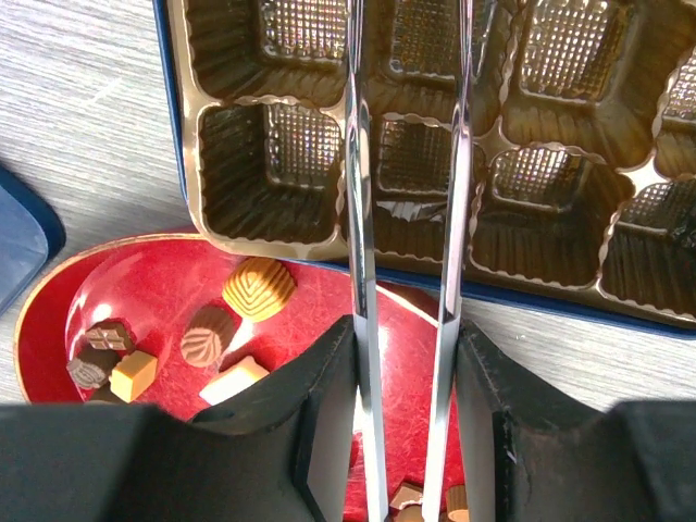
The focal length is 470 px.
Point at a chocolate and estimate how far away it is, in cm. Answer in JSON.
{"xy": [207, 337], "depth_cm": 24.0}
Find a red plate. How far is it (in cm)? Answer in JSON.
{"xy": [143, 280], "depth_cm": 24.4}
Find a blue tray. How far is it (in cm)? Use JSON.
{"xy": [520, 299], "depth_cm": 15.3}
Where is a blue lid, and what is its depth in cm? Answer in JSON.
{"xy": [11, 233], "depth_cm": 24.1}
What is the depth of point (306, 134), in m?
0.18
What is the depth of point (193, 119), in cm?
13.4
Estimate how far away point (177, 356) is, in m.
0.27
